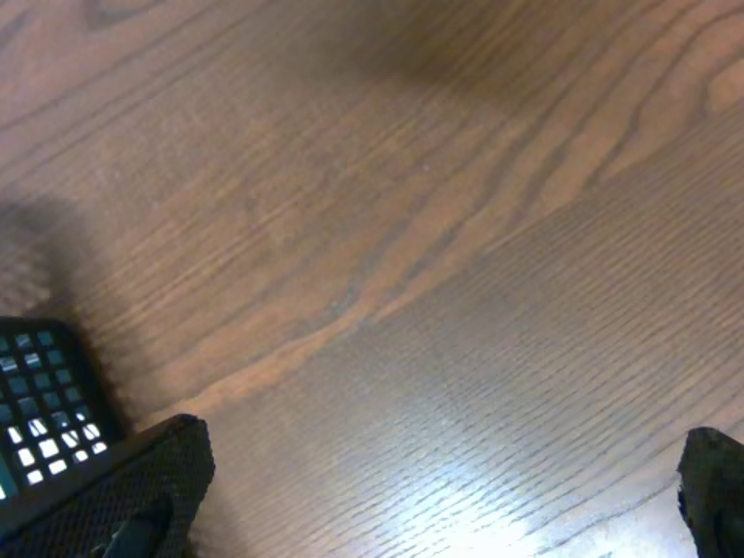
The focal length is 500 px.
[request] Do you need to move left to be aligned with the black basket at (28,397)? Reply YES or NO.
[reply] YES
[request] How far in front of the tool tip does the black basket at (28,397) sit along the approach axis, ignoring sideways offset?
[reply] Approx. 137 millimetres
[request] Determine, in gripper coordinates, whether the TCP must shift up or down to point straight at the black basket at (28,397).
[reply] Down
